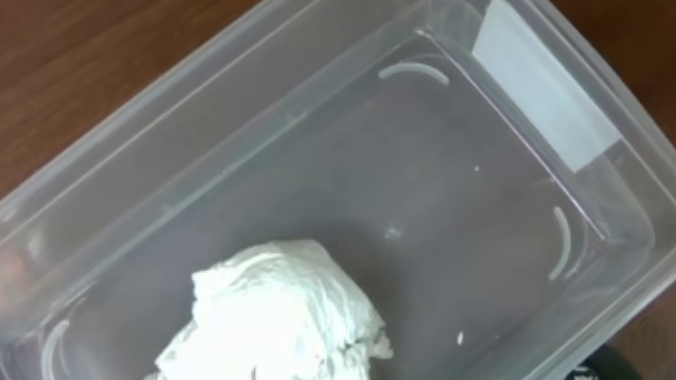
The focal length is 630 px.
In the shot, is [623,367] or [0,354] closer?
[623,367]

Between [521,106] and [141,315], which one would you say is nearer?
[521,106]

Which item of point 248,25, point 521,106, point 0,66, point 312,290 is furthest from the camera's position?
point 0,66

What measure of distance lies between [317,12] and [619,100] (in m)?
0.133

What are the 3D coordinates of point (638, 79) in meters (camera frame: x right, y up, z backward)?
(0.170, 0.063, -0.338)

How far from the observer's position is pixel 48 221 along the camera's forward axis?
281mm

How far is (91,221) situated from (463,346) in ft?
0.640

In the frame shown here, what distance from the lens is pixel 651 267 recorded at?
0.225 m

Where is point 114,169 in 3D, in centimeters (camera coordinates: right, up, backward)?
(-9.6, 0.8, -28.1)

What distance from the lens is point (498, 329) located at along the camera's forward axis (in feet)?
1.040

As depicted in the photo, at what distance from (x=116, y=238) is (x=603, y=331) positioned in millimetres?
251

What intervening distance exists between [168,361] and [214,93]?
0.131 m

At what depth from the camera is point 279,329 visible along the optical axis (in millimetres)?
291

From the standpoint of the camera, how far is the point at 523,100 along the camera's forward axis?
1.004 ft

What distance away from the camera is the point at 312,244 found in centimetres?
30.9

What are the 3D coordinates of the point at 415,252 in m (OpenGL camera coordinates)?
(0.042, -0.033, -0.331)

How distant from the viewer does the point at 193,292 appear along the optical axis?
34.3cm

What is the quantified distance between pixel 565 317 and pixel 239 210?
0.182m

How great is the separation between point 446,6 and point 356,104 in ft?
0.241

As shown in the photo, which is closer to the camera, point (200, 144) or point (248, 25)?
point (248, 25)

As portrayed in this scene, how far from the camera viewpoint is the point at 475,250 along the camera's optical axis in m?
0.326

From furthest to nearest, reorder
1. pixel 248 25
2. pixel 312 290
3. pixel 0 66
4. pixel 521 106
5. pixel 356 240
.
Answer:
1. pixel 0 66
2. pixel 356 240
3. pixel 521 106
4. pixel 312 290
5. pixel 248 25

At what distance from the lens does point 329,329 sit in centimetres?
29.5
